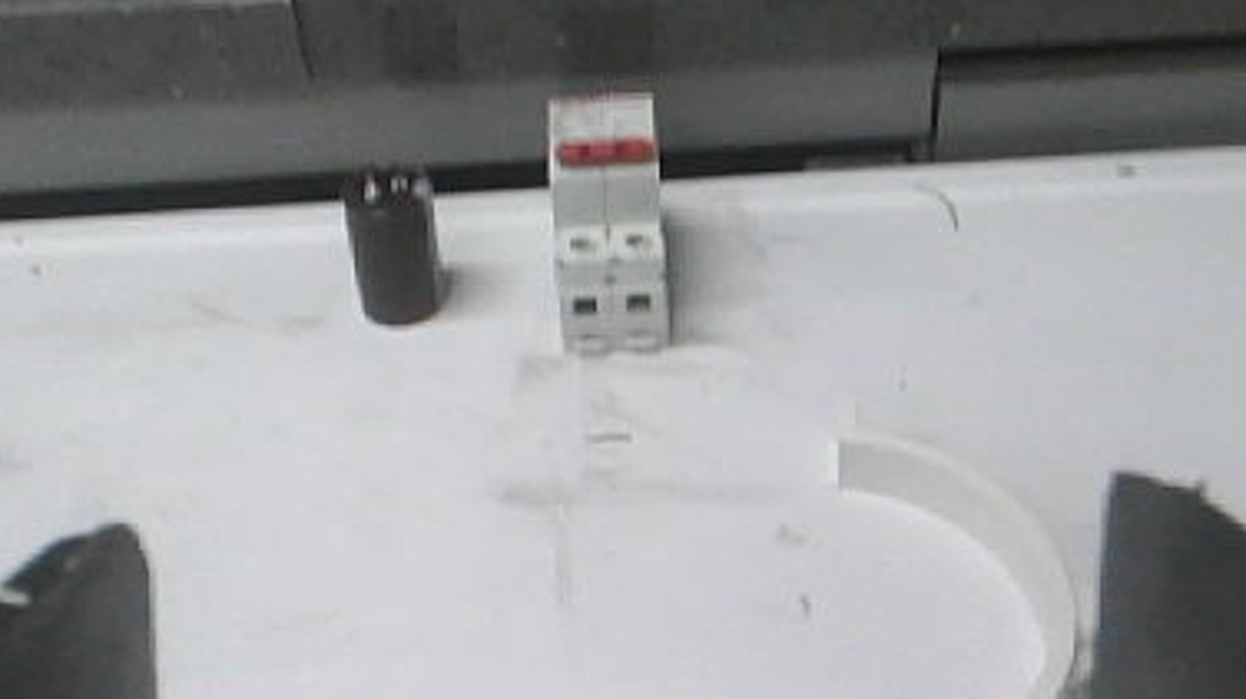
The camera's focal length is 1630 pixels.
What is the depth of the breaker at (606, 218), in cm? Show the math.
Actual size ≈ 8.1 cm
Opposite edges: (599, 98), (615, 346)
Apparent size = sqrt((615 - 599)^2 + (346 - 98)^2) = 249 px
Depth = focal length * actual size / apparent size = 1630 * 8.1 / 249 = 53.0 cm
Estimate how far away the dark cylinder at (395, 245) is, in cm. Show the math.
Actual size ≈ 2.7 cm
Opposite edges: (354, 249), (436, 242)
Apparent size = sqrt((436 - 354)^2 + (249 - 242)^2) = 82 px
Depth = focal length * actual size / apparent size = 1630 * 2.7 / 82 = 53.7 cm
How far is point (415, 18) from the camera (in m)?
0.56
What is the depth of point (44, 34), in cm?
56.1
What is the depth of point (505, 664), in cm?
44.3
